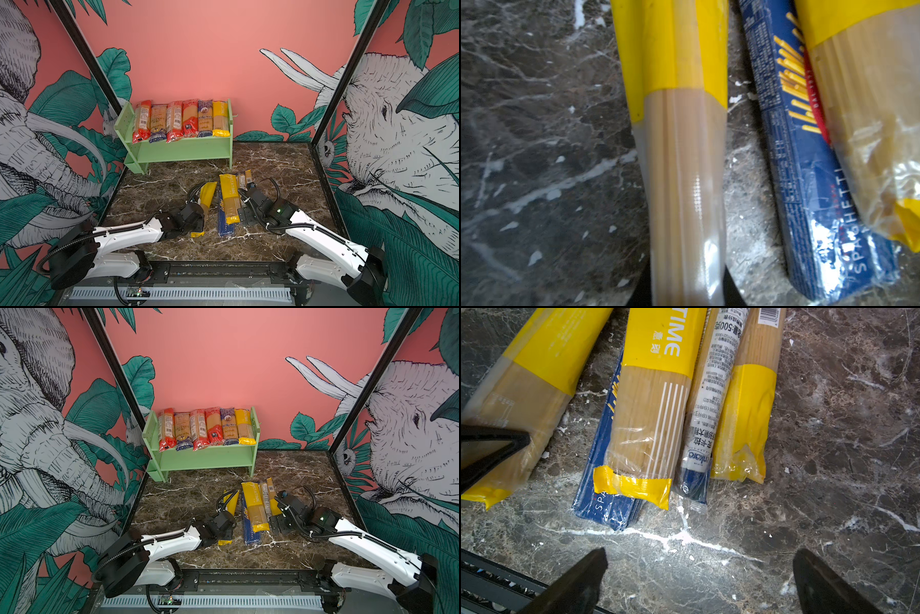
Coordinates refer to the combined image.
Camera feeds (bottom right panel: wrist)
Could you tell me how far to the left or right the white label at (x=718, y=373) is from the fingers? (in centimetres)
Right: 2.4cm.

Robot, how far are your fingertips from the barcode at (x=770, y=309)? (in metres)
~0.253m.

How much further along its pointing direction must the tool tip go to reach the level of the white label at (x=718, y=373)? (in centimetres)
~14.9cm.

